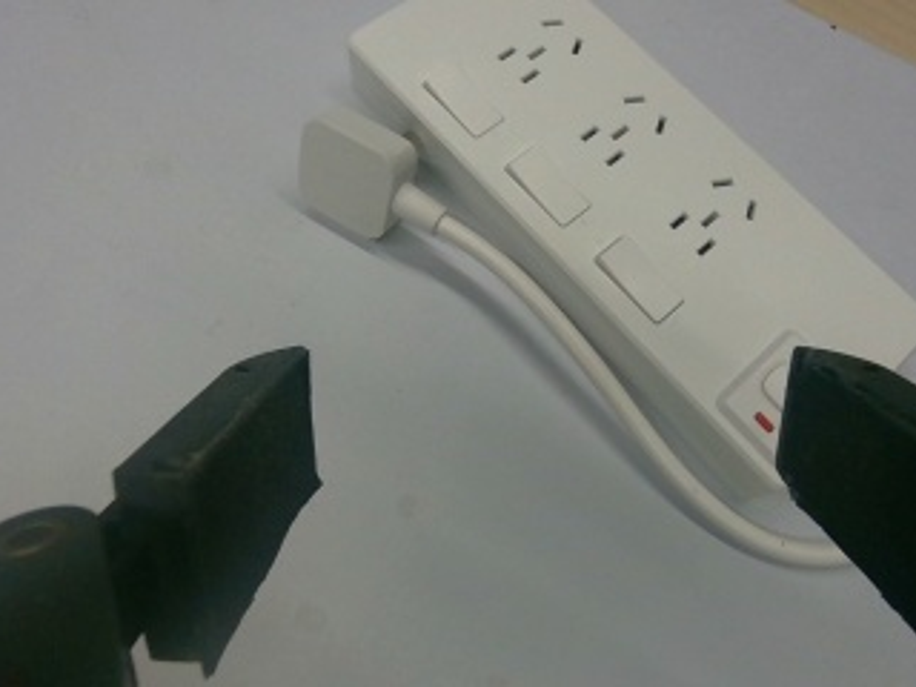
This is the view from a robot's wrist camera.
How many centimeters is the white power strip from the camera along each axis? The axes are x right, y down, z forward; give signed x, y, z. (4.6, -4.2, 20.7)
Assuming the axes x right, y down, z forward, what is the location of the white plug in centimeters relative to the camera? (-4.5, -5.5, 20.3)
